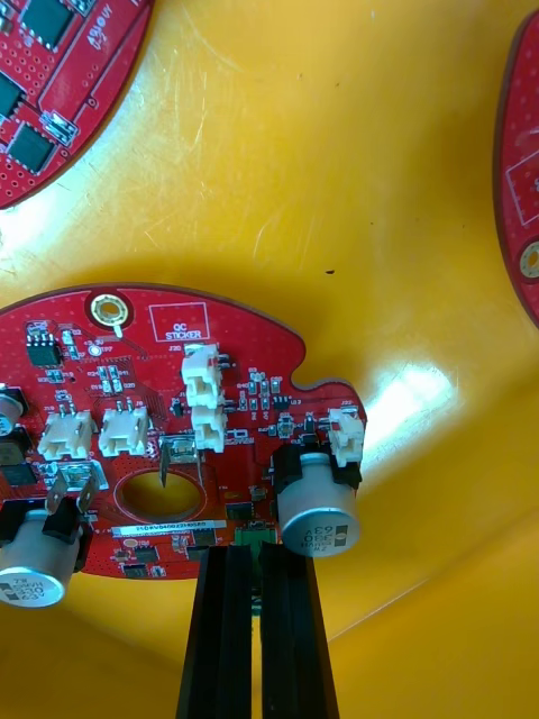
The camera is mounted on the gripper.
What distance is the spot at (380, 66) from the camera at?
72 mm
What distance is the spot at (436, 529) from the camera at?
120 mm
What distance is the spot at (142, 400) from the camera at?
83 mm
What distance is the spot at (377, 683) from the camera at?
124 mm
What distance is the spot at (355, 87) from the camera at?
73 mm
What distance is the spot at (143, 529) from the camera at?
102 mm
